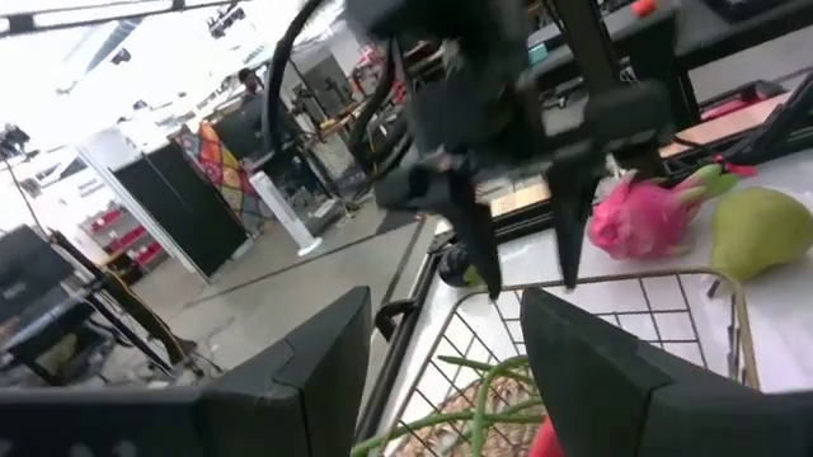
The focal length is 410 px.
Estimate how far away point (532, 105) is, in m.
0.243
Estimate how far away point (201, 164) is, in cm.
503.5
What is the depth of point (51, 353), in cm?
266.1
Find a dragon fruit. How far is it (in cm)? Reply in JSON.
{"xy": [644, 213], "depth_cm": 45.6}
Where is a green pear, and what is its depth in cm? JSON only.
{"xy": [764, 221], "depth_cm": 36.9}
